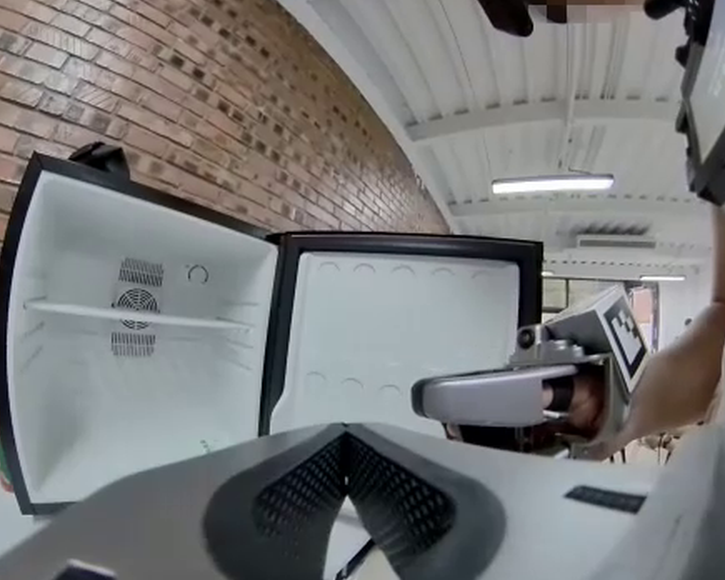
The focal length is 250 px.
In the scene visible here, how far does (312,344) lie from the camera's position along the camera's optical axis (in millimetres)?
364

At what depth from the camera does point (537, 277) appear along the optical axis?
31.8cm

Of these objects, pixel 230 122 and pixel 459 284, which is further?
pixel 230 122

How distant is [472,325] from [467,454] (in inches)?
10.79

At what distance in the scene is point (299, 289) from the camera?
0.378m

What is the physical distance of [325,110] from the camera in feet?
3.415

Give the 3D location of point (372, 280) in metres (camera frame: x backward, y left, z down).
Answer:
(-0.363, -0.015, -0.013)

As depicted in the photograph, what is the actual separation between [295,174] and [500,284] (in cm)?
83.3

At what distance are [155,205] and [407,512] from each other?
0.371 metres

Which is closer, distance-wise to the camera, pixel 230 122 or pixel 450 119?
pixel 230 122

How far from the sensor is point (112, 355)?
0.987ft

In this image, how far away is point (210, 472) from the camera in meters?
0.055

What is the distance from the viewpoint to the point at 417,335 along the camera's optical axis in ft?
1.106

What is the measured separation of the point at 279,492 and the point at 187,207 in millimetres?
349

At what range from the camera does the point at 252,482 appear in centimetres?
5.5

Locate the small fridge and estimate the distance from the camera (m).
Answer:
(129, 377), 0.322 m

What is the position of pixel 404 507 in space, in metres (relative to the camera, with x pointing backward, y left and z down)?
(-0.066, -0.016, 0.070)

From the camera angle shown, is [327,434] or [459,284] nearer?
[327,434]
